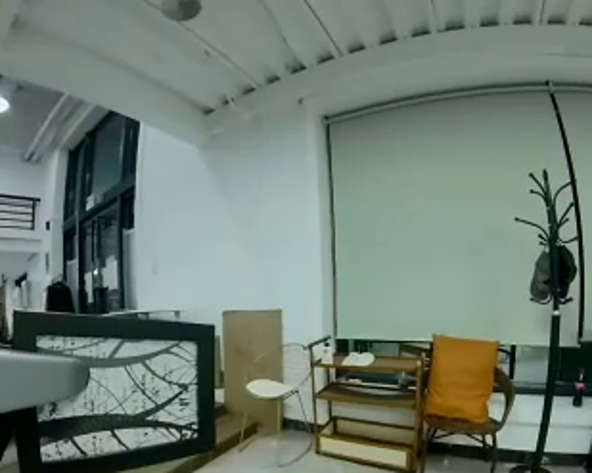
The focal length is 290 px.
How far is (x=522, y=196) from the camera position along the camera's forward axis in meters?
1.760

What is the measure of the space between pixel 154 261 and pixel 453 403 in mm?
3217

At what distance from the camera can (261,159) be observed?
2.636m

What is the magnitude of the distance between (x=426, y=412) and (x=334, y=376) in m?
0.899

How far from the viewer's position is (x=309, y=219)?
2.293m

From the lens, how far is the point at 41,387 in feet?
0.363

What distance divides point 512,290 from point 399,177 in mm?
1138

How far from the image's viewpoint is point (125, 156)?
14.460ft

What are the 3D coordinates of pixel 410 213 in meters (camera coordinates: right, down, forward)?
(0.834, -0.195, 2.103)

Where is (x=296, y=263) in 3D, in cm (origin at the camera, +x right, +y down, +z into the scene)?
(0.1, 20.6, 227.0)

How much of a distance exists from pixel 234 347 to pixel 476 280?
6.557 ft

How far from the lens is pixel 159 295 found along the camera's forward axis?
119.02 inches

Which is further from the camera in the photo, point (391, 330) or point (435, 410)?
point (391, 330)

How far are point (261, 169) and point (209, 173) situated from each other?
0.633 meters

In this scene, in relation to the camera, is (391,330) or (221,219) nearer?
(391,330)

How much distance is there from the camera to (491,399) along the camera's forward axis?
1458 millimetres

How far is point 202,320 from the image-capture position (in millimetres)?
2646

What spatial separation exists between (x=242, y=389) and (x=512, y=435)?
210.4 centimetres

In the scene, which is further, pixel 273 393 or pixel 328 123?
pixel 328 123

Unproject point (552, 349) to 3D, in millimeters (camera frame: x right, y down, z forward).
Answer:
(1409, 494, 1174)

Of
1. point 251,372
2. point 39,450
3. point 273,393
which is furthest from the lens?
point 251,372

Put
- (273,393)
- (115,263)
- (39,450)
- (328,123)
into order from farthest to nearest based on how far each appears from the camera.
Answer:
1. (115,263)
2. (328,123)
3. (273,393)
4. (39,450)

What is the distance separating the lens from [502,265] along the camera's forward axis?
1.722 meters
